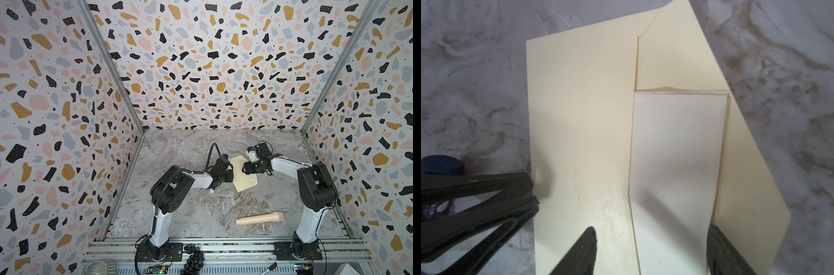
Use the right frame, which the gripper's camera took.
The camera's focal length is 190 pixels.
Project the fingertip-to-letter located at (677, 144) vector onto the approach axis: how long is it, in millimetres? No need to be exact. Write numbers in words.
thirty-two millimetres
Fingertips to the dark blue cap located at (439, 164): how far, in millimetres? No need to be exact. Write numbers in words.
one hundred eighty-five millimetres
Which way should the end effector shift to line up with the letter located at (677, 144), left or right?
right
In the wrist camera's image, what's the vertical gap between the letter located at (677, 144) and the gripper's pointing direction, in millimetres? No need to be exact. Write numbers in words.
up: thirty-two millimetres
